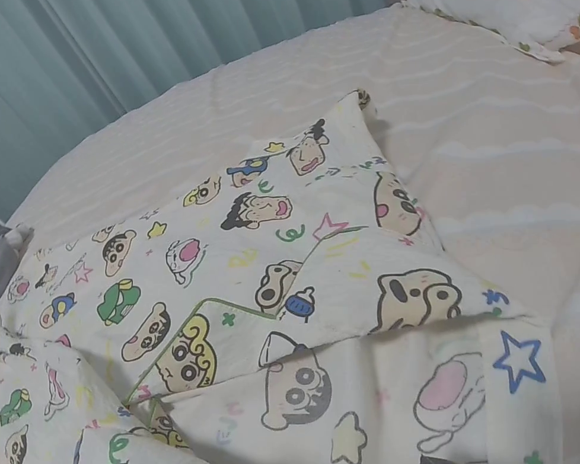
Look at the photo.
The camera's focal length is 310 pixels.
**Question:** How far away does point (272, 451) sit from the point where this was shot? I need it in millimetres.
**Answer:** Approximately 120 millimetres.

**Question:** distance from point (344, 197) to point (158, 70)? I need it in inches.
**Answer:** Approximately 60.9 inches.

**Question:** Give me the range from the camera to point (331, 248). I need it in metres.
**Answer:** Approximately 0.176 metres.

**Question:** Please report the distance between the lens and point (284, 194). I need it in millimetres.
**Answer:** Approximately 252 millimetres.

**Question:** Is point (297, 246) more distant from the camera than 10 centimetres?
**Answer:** Yes.

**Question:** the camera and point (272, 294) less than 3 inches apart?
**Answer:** No.

